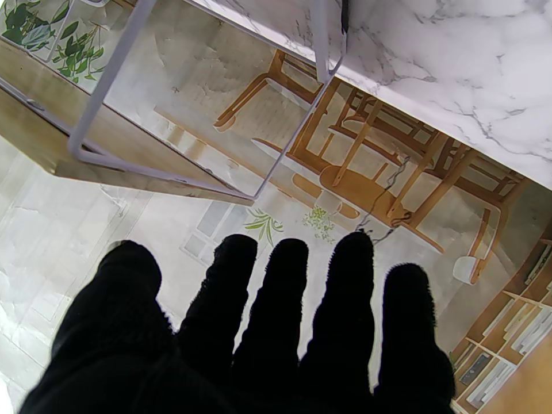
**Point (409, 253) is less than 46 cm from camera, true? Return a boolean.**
False

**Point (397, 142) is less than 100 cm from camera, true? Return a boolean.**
True

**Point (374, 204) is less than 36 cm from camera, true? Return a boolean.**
False

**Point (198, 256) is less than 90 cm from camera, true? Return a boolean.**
True

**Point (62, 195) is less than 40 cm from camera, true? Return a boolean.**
False

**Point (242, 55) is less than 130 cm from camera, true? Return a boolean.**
True

